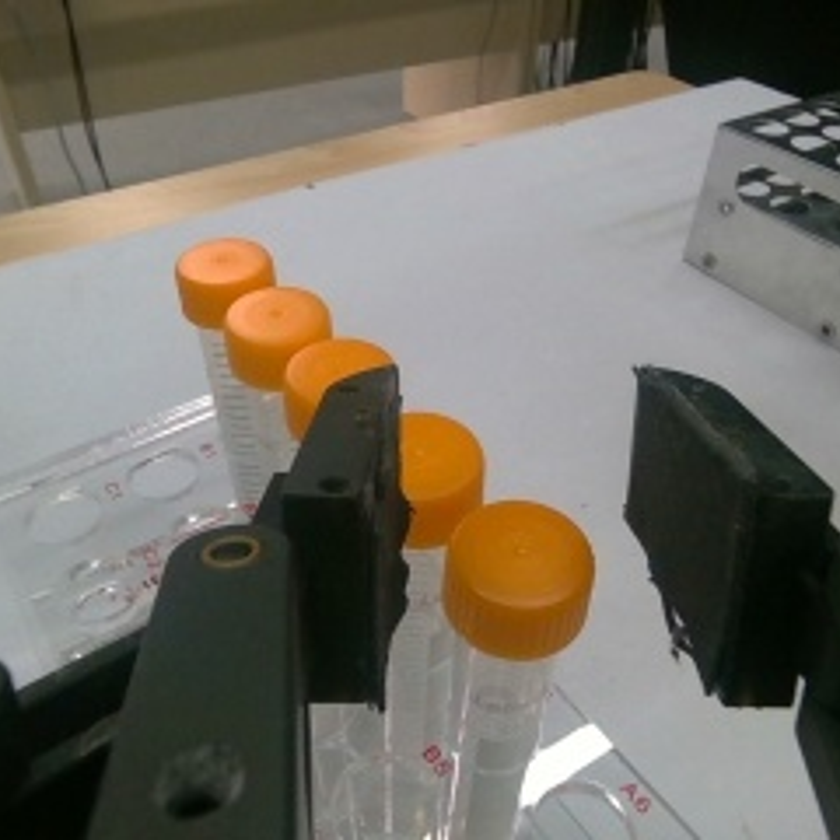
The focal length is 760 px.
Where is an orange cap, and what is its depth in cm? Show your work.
Location: (519, 565)
Edges: (519, 502), (519, 659)
Apparent size = 659 - 502 = 157 px
True size ~ 2.2 cm
Depth = focal length * true size / apparent size = 760 * 2.2 / 157 = 10.6 cm
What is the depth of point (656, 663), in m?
0.228
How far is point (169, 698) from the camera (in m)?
0.055
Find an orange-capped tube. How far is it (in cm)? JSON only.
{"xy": [330, 358], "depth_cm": 13.4}
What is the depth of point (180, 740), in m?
0.051
